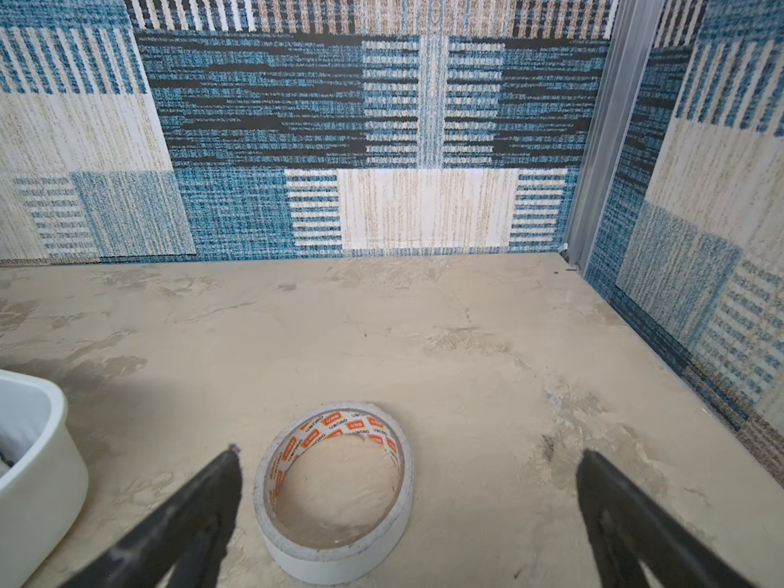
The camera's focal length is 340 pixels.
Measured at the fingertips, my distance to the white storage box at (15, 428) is 28 cm.
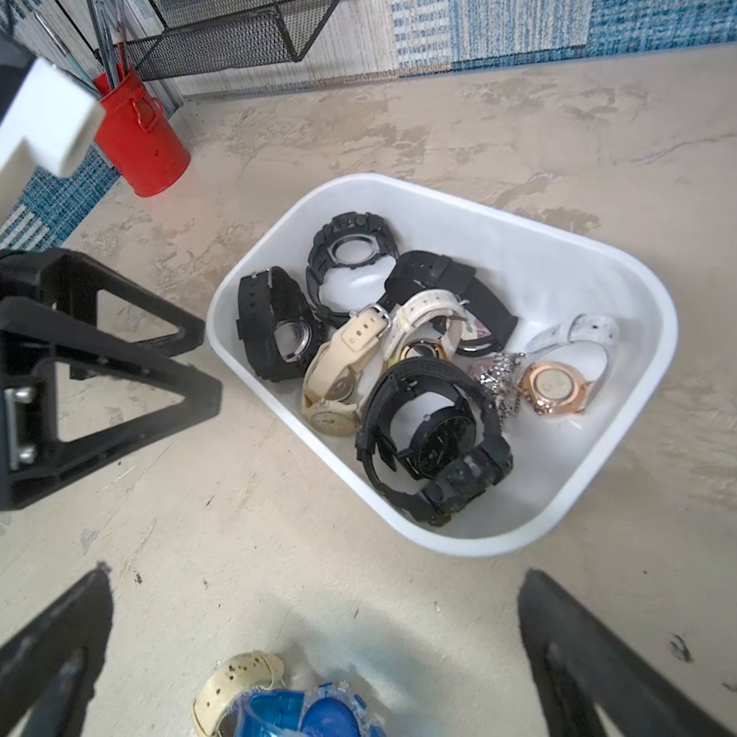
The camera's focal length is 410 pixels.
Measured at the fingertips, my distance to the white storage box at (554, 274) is 22 cm.
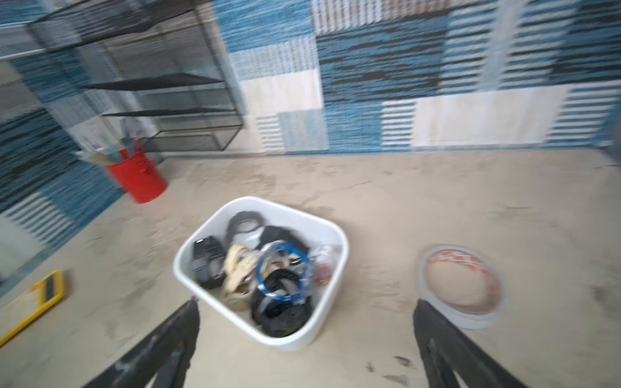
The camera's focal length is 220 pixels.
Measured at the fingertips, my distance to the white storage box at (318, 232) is 25 cm.
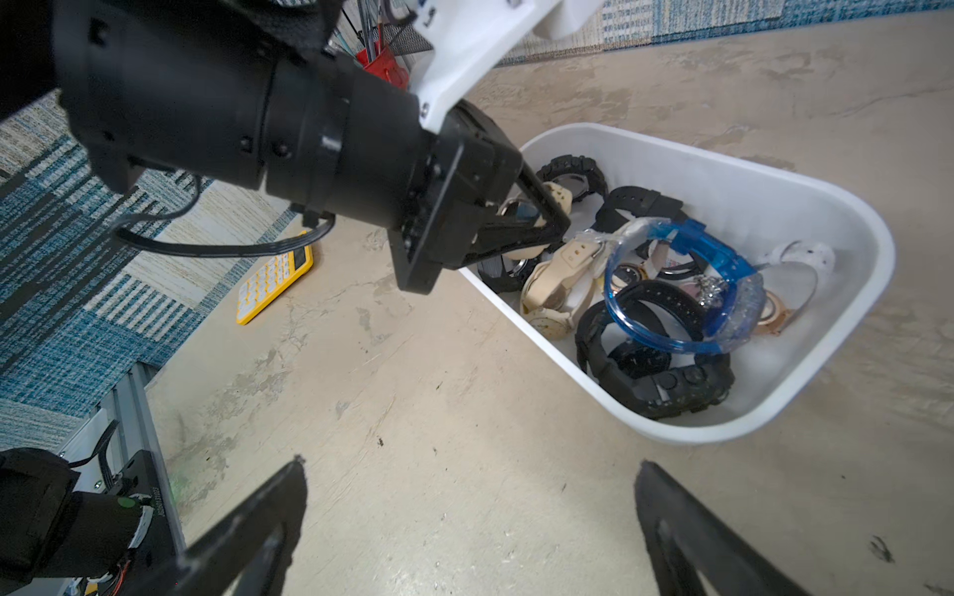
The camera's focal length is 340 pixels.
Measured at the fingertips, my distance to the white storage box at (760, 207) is 24 cm.
